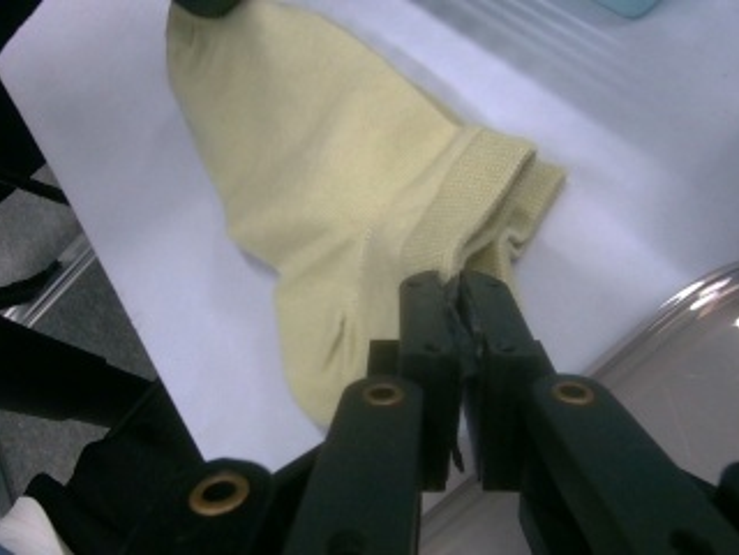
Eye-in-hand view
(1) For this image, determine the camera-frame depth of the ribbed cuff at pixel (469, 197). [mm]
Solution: 123
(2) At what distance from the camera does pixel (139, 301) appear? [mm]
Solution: 206
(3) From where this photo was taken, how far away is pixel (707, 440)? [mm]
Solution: 112
